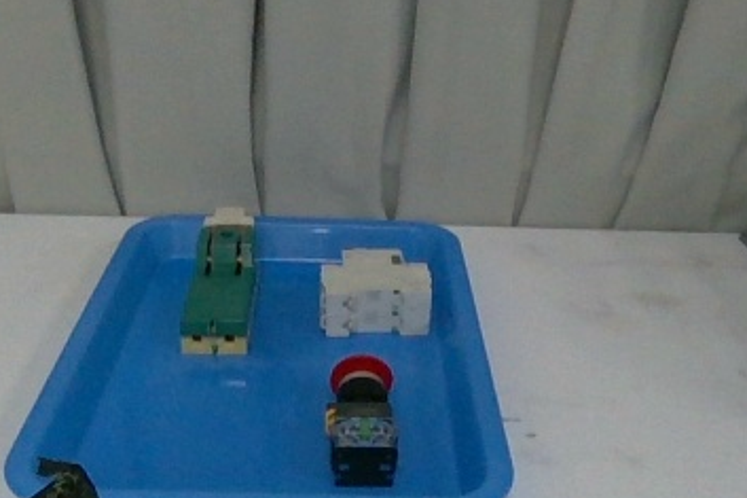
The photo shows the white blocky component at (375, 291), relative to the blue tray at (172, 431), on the right.
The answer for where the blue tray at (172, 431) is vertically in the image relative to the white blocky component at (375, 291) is down.
